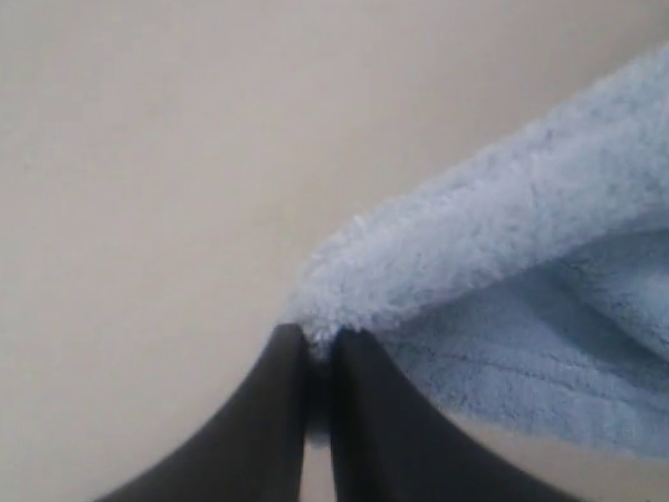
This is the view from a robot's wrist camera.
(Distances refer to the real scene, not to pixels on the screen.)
Distance from the spot at (x=346, y=487) to the spot at (x=182, y=201)? Tell me briefly. Somewhere around 308 mm.
Distance from the spot at (x=251, y=415) to the spot at (x=272, y=488)? Tell me briefly. Somewhere around 20 mm.
Distance from the spot at (x=173, y=20) to the spot at (x=575, y=493)? Tell me briefly. Somewhere around 350 mm.
What's the depth to the spot at (x=91, y=488)? Tell me briefly. Roughly 397 mm.
Pick the nearer of the spot at (x=182, y=201) and the spot at (x=251, y=415). Tell me briefly. Closer: the spot at (x=251, y=415)
When you look at this picture and think about how far things are from the camera, which would you say is nearer, the spot at (x=173, y=20) or the spot at (x=346, y=487)? Tell me briefly. The spot at (x=346, y=487), it seems.
